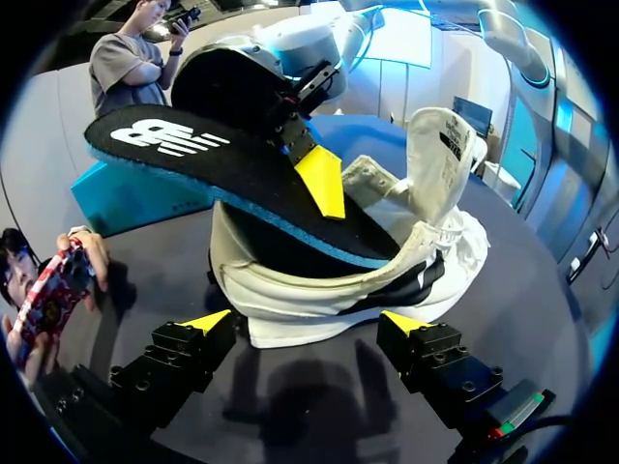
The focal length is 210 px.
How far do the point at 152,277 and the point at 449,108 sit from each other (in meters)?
2.906

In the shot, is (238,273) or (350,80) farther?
(350,80)

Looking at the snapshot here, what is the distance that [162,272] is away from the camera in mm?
216

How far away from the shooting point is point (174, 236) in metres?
0.266

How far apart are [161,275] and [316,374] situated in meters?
0.219

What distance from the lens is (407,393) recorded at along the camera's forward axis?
0.117 meters

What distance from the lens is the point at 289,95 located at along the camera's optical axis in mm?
126

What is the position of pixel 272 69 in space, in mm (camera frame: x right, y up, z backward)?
(-27, 128, -115)

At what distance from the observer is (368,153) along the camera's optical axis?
0.460 meters

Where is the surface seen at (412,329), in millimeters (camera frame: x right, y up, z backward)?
(47, -41, -76)

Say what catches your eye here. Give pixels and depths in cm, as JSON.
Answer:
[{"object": "shoe", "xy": [387, 281], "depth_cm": 11.1}]

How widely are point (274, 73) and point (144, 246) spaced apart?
1.006 ft

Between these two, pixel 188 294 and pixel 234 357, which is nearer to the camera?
pixel 234 357

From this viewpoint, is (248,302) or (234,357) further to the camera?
(234,357)

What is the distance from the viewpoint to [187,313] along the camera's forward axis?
0.178m

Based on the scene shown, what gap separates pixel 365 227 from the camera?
0.128m

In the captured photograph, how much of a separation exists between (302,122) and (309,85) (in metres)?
0.037

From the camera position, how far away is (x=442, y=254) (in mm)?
138
